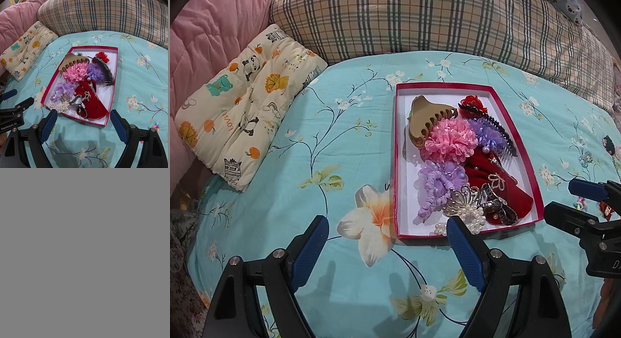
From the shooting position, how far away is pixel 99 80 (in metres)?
0.23

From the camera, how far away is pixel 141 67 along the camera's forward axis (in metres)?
0.24

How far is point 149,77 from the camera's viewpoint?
0.694 feet

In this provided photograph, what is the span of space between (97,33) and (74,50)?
158 millimetres

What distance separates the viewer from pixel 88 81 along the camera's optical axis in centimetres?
23.3

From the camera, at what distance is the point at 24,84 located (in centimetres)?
34.1

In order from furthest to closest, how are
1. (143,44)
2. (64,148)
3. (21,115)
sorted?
(143,44), (64,148), (21,115)

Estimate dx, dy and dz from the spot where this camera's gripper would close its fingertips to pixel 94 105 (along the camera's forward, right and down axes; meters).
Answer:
(0.065, 0.027, 0.009)

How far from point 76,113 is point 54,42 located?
461mm

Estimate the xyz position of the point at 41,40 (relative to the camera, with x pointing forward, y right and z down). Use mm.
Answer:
(438, -295, -309)

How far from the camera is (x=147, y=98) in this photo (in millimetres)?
180

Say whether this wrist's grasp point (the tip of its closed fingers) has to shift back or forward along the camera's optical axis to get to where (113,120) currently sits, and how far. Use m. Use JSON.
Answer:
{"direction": "back", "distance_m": 0.034}

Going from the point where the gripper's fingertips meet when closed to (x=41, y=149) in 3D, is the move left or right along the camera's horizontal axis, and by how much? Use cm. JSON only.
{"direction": "left", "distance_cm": 3.4}

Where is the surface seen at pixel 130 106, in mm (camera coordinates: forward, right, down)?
(184, 127, 60)

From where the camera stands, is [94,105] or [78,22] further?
[78,22]

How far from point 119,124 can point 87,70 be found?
0.631 ft

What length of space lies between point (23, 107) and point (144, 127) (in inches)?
11.33

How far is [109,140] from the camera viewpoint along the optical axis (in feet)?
0.49

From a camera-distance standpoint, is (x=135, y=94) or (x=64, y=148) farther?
(x=135, y=94)

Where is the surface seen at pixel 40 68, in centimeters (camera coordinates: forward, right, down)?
(37.2, -23.2, -8.4)

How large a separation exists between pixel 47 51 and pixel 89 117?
445 mm

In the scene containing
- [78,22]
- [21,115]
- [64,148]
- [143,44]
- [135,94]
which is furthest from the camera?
[78,22]

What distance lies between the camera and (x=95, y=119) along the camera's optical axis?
178 mm

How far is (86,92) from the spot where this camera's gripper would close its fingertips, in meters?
0.10

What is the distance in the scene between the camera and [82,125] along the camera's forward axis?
0.19 m

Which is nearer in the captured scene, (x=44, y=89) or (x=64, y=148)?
(x=64, y=148)

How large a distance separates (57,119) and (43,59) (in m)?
0.36
